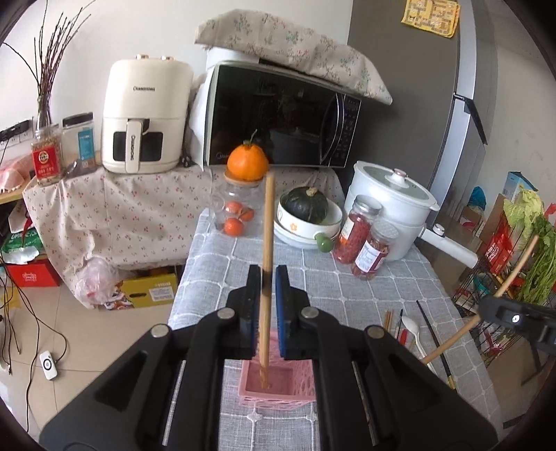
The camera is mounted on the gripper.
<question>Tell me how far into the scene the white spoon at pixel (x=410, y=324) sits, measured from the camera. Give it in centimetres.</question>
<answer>It's about 29.9 centimetres away.</answer>
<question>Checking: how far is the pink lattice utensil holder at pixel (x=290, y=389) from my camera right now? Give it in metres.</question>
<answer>About 0.199 metres from the camera.</answer>
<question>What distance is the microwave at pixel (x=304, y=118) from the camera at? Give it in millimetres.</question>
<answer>Maybe 506 millimetres.</answer>
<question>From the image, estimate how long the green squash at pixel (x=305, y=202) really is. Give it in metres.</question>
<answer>It comes to about 0.102 metres.</answer>
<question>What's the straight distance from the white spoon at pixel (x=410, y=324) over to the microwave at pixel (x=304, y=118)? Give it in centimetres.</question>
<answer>Best guess: 53.4 centimetres.</answer>
